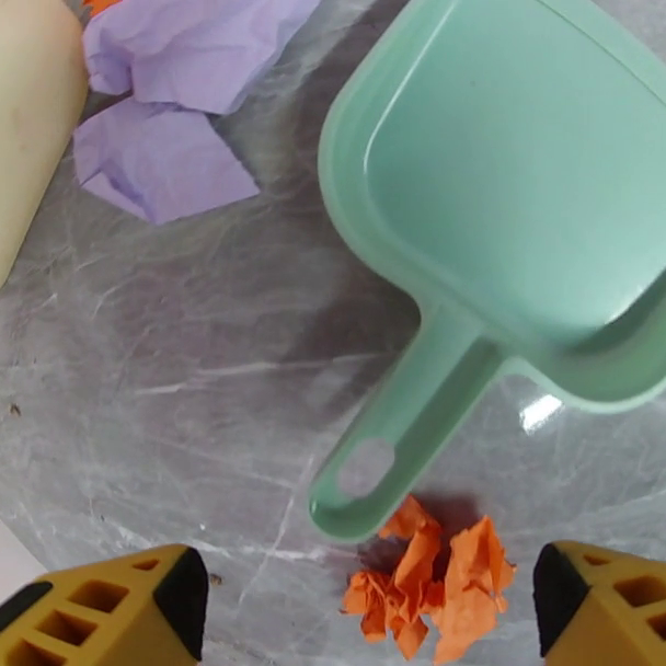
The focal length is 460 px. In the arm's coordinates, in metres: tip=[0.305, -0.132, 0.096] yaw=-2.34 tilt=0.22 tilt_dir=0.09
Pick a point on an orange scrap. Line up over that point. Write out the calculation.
Orange scrap: pixel (429, 581)
Where the gripper would land: (410, 440)
Error right in the image ~ 0.011 m
Error up in the image ~ -0.085 m
Image right, in the arm's axes = (cos(yaw), sin(yaw)) = (cos(-2.34), sin(-2.34)) = (-0.696, -0.718)
Image up, in the arm's axes = (-sin(yaw), cos(yaw)) = (0.718, -0.696)
Move = error right * image right + error up * image up = 0.011 * (-0.696, -0.718) + (-0.085) * (0.718, -0.696) = (-0.069, 0.051) m
New position = tip + move = (0.305, -0.132) + (-0.069, 0.051) = (0.236, -0.081) m
Distance to move = sqrt((-0.069)**2 + 0.051**2) = 0.086 m
Lined up before moving (within 0.02 m)? 0.086 >= 0.02, so no
